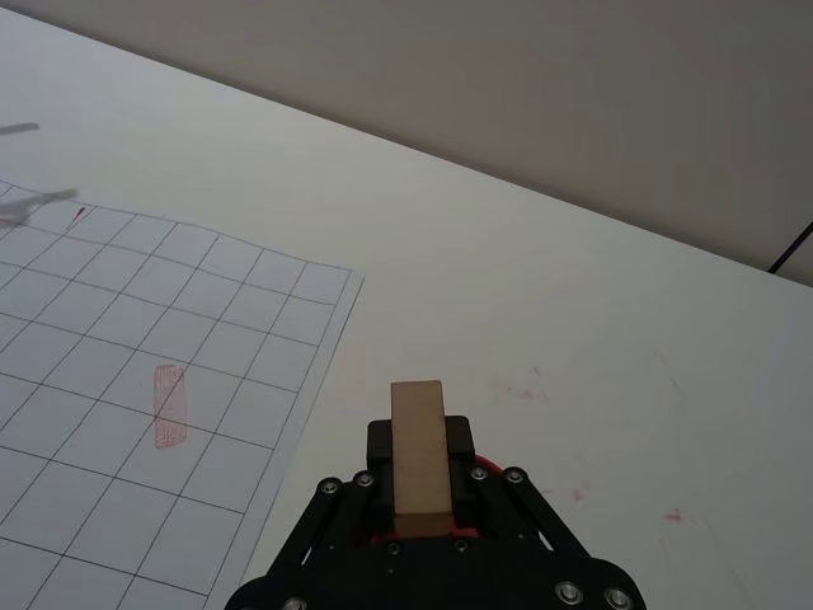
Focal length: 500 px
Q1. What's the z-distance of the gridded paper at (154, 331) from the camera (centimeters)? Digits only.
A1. 24.3

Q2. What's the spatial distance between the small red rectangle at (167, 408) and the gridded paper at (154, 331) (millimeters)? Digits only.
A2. 44

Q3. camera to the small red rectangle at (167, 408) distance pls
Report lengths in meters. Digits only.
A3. 0.221

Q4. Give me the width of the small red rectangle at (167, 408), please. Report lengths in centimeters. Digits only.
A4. 1.4

